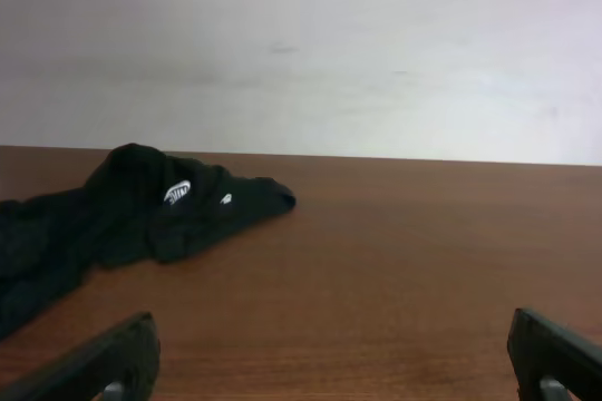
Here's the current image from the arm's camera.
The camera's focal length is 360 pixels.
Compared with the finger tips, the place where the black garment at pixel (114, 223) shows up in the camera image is higher.
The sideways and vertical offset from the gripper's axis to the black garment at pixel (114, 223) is 239 millimeters left and 119 millimeters down.
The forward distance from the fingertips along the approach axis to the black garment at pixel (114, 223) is 265 millimeters.
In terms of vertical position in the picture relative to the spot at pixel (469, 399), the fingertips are further up.
